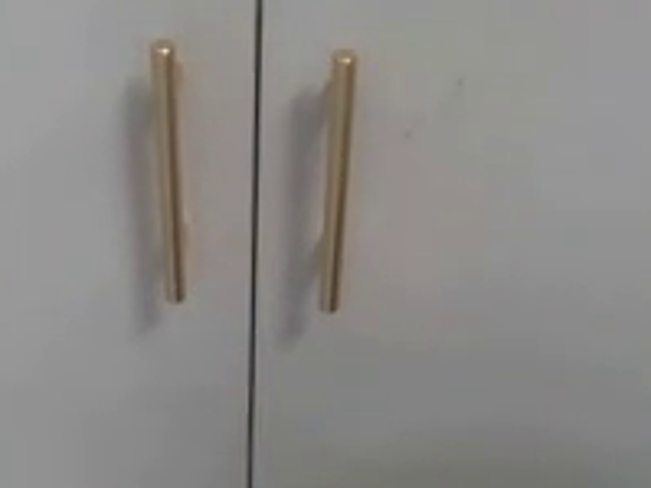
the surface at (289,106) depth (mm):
505
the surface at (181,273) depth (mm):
530
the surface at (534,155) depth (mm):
523
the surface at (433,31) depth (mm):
482
